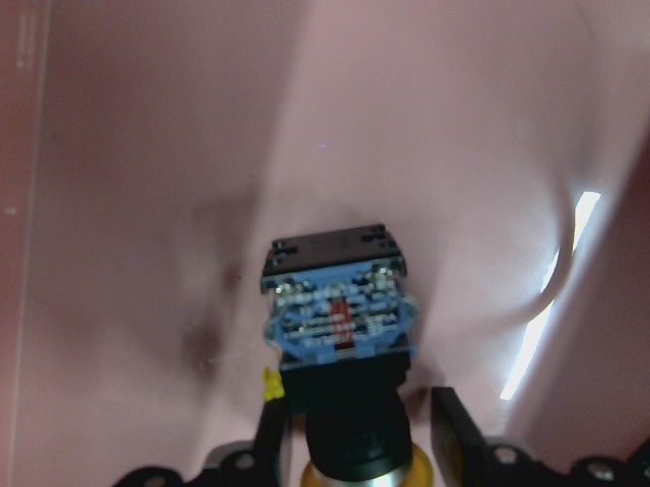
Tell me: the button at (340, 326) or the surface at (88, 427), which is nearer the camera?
button at (340, 326)
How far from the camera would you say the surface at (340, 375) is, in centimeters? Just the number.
11.3
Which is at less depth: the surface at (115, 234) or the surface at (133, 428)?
surface at (115, 234)
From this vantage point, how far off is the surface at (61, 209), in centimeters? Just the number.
12.7
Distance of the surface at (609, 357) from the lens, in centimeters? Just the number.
15.2
